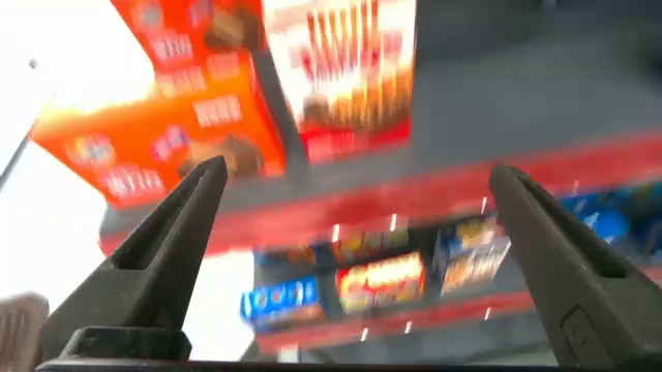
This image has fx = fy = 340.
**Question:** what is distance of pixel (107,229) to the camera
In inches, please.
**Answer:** 11.5

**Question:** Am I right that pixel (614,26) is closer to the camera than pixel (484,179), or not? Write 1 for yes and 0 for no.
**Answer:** 0

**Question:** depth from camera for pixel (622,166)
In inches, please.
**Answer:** 11.5

